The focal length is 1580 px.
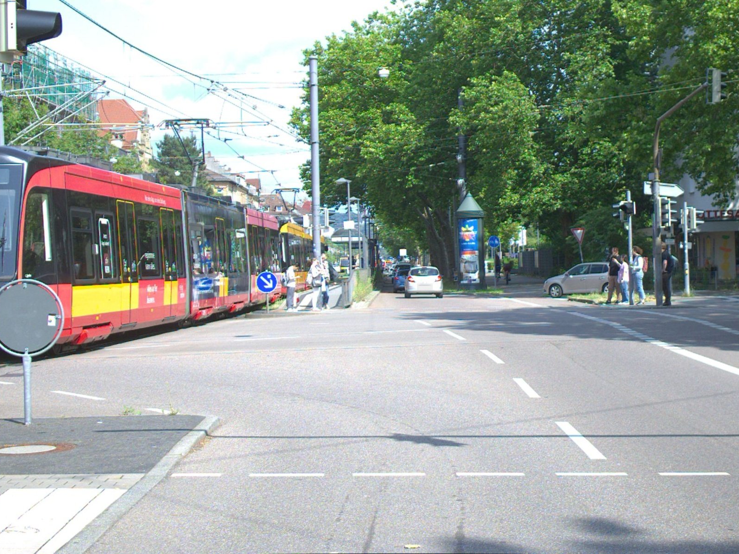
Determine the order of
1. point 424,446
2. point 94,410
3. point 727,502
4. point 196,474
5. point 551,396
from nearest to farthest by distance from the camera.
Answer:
point 727,502, point 196,474, point 424,446, point 94,410, point 551,396

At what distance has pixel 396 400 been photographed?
17.4 metres

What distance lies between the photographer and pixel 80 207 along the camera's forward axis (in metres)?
26.1

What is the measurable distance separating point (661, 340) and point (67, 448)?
59.5 feet

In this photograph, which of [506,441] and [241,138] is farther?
[241,138]

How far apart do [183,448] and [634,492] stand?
372cm

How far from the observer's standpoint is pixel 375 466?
11.4 meters

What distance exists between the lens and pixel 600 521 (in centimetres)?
906

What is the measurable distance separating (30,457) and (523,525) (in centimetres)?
449

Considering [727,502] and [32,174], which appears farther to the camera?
[32,174]

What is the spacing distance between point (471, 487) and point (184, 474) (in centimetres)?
204

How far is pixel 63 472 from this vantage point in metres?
11.0

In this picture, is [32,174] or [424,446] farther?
[32,174]

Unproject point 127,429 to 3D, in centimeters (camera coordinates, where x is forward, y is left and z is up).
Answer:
(1349, 206, -129)

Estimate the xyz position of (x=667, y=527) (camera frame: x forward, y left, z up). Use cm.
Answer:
(880, -166, -139)

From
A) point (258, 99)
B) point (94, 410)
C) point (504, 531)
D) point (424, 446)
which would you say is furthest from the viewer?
point (258, 99)

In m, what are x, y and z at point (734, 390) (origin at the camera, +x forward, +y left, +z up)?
(18.46, -4.27, -1.33)

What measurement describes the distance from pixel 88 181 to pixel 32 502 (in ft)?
57.1

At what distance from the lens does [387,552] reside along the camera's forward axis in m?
8.04

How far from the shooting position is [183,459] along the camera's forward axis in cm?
1162

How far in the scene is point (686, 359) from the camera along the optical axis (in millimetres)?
23948

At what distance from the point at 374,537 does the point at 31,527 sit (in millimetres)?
1933

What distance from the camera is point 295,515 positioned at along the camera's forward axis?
9267 millimetres
